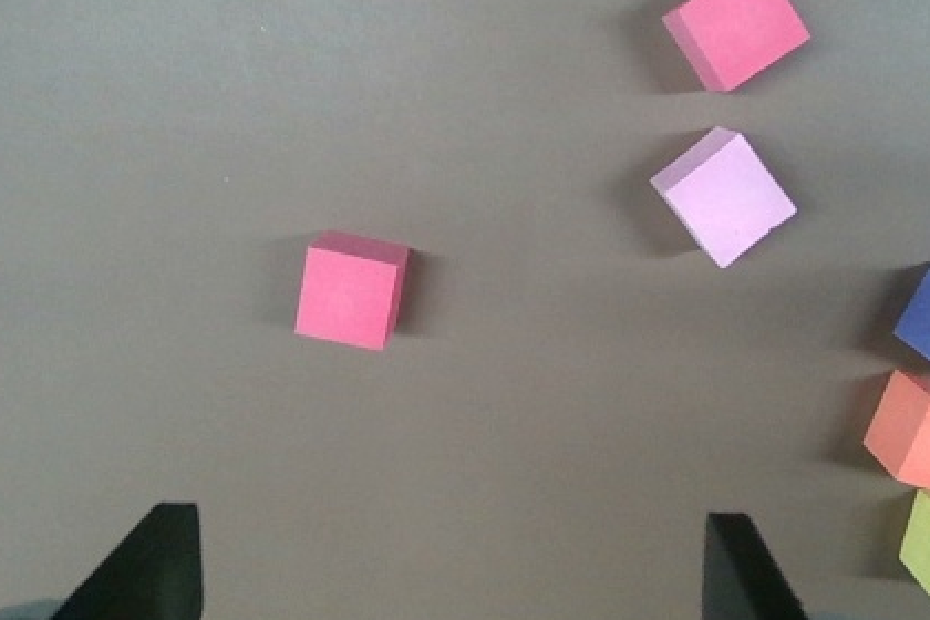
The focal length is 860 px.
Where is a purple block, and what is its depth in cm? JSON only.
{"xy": [718, 189], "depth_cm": 53.8}
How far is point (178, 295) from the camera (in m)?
0.62
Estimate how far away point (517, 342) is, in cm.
62.0
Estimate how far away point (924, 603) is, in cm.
65.3
